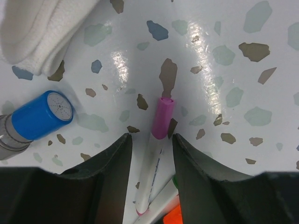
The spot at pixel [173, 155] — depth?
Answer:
About 147 millimeters.
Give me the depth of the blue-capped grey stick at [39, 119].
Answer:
About 122 millimeters.
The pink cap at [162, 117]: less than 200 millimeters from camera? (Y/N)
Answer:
Y.
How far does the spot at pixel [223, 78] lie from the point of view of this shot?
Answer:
About 129 millimeters.
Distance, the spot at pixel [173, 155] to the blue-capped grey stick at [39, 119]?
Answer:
About 100 millimeters.
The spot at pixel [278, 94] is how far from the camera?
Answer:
About 131 millimeters.
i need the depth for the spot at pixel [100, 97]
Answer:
About 141 millimeters.
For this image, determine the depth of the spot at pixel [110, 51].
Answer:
About 126 millimeters.
